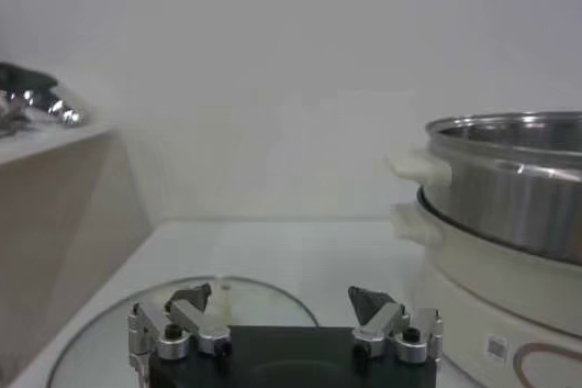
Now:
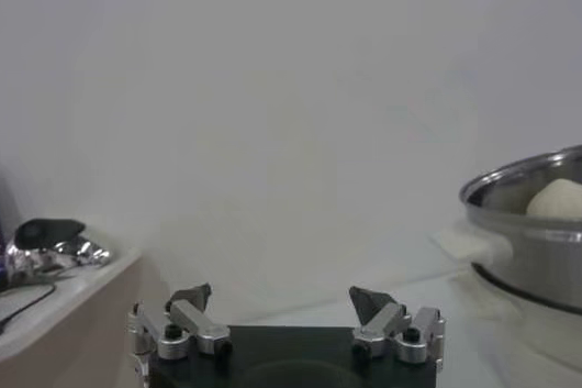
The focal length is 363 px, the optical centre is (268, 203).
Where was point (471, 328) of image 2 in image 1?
[403, 263]
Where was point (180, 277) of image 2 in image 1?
[144, 159]
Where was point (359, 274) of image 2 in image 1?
[319, 199]
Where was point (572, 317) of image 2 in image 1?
[482, 242]
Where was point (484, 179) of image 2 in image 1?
[456, 122]
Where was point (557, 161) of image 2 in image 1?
[528, 122]
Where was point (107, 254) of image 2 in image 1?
[76, 117]
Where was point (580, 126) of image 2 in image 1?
[568, 108]
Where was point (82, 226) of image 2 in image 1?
[55, 82]
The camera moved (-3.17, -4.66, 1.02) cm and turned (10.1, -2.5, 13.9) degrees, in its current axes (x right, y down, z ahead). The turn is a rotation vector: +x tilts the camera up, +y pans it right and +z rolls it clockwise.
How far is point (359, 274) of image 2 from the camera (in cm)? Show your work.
Match in image 1: (319, 199)
Lens distortion: small
Corrected for the turn = (319, 199) rotated by (-10.1, 2.5, -13.9) degrees = (341, 249)
Shift in y = 249 − 274 = -25 px
Pixels from centre = 249 − 203 = 46 px
Depth = (focal length × move down − pixels from centre × move ahead) / shift = (363 × (-4.66) − 46 × 1.02) / (-25) = (-1691.58 − 46.92) / (-25) = -1738.5 / (-25) = 69.5 cm
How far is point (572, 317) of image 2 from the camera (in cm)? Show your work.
Match in image 1: (482, 242)
Lens distortion: small
Corrected for the turn = (482, 242) rotated by (-10.1, 2.5, -13.9) degrees = (520, 252)
Shift in y = 252 − 317 = -65 px
Pixels from centre = 252 − 203 = 49 px
Depth = (focal length × move down − pixels from centre × move ahead) / shift = (363 × (-4.66) − 49 × 1.02) / (-65) = (-1691.58 − 49.98) / (-65) = -1741.56 / (-65) = 26.8 cm
